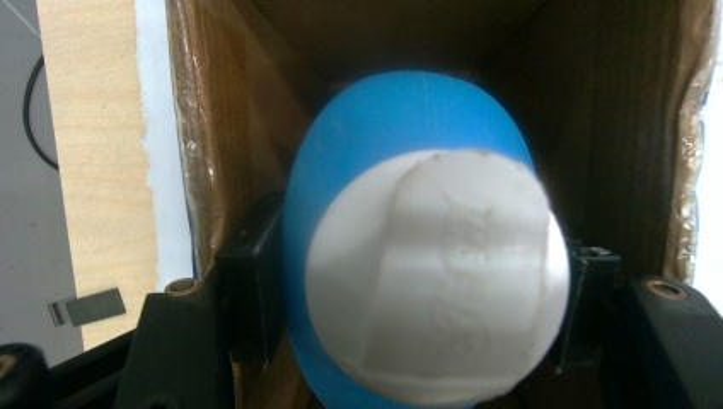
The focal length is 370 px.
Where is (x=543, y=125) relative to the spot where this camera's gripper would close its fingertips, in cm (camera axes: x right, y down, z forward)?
(5.2, -3.4, 1.2)

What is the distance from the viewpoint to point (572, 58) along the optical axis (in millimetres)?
105

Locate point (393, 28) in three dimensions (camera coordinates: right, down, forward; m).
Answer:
(0.012, -0.066, 0.137)

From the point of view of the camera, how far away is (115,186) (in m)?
0.269

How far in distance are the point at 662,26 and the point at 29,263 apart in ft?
4.391

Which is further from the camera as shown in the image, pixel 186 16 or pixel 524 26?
pixel 524 26

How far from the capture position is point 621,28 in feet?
0.274

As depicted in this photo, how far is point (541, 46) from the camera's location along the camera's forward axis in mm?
125

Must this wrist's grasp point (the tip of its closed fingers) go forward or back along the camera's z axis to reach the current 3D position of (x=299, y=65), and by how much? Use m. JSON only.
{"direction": "forward", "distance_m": 0.038}

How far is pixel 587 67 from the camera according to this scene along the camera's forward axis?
3.83 inches

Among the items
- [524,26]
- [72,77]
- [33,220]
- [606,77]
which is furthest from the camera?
[33,220]

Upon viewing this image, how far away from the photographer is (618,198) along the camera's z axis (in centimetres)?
8.7

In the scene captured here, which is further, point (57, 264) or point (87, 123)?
point (57, 264)

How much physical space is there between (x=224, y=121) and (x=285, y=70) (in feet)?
0.188

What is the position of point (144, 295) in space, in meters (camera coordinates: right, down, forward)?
(-0.162, 0.068, 0.274)

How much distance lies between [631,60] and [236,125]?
0.300 ft

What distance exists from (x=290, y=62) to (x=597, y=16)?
99mm

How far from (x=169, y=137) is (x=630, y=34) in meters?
0.253

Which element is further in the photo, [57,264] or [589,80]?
[57,264]

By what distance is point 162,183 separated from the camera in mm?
253

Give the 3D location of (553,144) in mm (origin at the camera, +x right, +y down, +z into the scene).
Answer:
(61, -19, 118)

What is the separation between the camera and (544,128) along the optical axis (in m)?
0.124

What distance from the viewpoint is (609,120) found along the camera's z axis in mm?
89

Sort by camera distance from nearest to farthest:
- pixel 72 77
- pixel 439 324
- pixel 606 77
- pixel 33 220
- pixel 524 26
pixel 439 324 → pixel 606 77 → pixel 524 26 → pixel 72 77 → pixel 33 220

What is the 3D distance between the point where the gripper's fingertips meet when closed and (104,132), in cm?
25.4

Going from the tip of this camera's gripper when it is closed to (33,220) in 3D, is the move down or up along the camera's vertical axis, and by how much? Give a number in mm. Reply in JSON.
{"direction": "down", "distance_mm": 35}

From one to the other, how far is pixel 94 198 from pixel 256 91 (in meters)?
0.239
